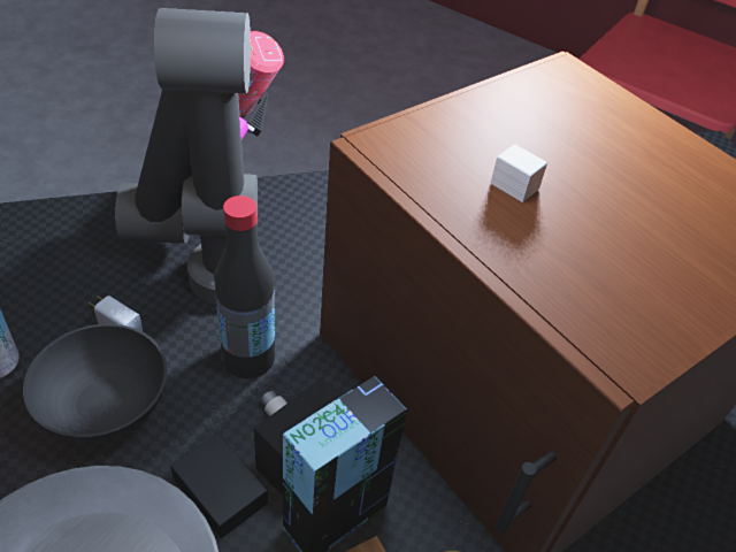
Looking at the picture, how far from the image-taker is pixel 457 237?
61.4cm

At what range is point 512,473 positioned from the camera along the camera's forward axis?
0.659 m

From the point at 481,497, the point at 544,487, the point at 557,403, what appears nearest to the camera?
the point at 557,403

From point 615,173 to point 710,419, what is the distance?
0.288 m

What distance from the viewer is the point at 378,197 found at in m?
0.658

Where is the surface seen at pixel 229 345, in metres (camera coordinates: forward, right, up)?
(0.807, -0.149, -0.075)

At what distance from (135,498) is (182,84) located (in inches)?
15.32

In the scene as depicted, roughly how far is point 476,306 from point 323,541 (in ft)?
0.883

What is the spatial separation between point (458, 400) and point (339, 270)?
7.43 inches

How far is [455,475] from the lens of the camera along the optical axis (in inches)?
29.49

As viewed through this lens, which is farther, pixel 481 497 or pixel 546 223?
pixel 481 497

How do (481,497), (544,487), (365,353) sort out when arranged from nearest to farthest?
(544,487)
(481,497)
(365,353)

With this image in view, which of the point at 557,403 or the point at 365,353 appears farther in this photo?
the point at 365,353

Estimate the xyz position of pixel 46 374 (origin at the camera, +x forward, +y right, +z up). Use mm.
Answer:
(794, -340, -104)

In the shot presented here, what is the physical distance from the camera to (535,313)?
22.20 inches

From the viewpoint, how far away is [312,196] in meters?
1.066

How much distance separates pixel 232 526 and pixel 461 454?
0.751 ft

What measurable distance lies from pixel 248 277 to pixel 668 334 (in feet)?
1.265

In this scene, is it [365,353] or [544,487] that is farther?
[365,353]

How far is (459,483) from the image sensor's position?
2.460 ft

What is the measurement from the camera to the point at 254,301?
2.473 ft

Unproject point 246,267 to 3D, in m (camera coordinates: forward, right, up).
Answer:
(0.730, -0.118, 0.008)

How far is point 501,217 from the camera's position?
0.635m
